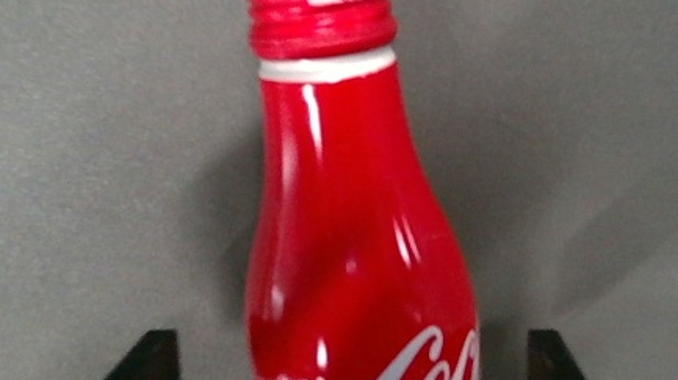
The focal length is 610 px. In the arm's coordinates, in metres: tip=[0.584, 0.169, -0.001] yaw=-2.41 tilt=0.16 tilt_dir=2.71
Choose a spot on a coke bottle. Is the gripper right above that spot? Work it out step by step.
Coke bottle: at (362, 318)
Going straight down, the gripper lands at: (346, 342)
Offset right in the picture ≈ 0.004 m
Offset up in the picture ≈ 0.027 m
Picture right, in the arm's axes = (cos(yaw), sin(yaw)) = (cos(-2.41), sin(-2.41)) = (-0.744, -0.668)
Picture up, in the arm's axes = (-sin(yaw), cos(yaw)) = (0.668, -0.744)
Move = offset right × picture right + offset up × picture up = 0.004 × (-0.744, -0.668) + 0.027 × (0.668, -0.744) = (0.015, -0.023) m
New position = tip + move = (0.584, 0.169) + (0.015, -0.023) = (0.599, 0.146) m
Distance to move = √(0.015² + (-0.023)²) = 0.027 m
Lined up (within 0.02 m)? 0.027 ≥ 0.02, so no
